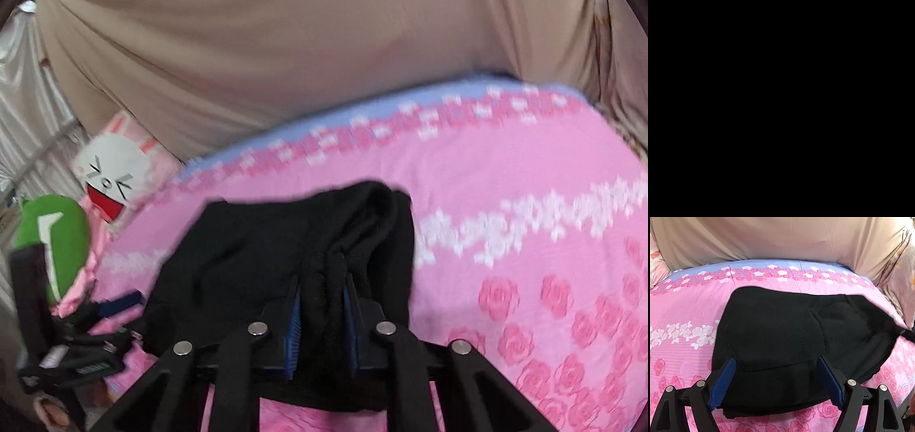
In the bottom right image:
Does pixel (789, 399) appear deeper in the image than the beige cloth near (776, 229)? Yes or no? no
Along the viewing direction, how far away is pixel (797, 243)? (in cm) 47.0 centimetres
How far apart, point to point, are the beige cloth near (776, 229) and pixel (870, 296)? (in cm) 53.1 centimetres
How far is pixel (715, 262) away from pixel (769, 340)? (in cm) 58.3 centimetres
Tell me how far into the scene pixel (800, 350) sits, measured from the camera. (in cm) 16.4 centimetres
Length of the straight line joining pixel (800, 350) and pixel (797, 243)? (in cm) 51.3 centimetres
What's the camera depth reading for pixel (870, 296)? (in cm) 48.5 centimetres
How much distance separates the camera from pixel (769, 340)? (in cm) 16.9 centimetres
